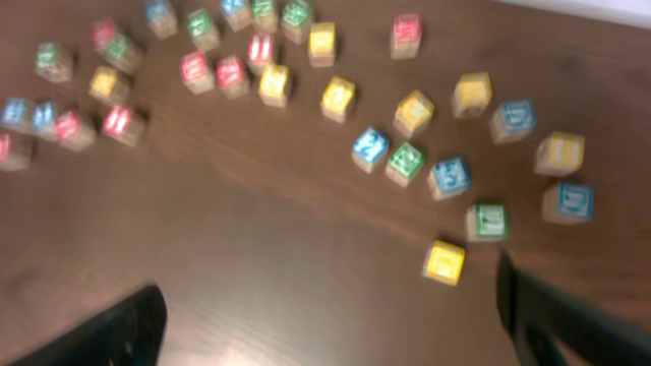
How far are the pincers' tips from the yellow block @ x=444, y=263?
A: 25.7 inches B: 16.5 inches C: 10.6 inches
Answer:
C
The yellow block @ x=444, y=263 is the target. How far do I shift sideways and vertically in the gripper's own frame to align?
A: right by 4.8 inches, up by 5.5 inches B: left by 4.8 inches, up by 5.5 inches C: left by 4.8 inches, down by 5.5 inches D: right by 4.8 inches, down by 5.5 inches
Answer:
D
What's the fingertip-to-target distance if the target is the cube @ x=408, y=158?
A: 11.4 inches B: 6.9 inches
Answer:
A
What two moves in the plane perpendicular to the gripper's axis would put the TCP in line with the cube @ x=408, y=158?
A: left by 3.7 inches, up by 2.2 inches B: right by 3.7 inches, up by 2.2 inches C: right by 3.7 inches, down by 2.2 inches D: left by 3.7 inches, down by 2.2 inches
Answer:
C
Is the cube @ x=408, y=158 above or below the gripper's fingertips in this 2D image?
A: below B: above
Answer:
B
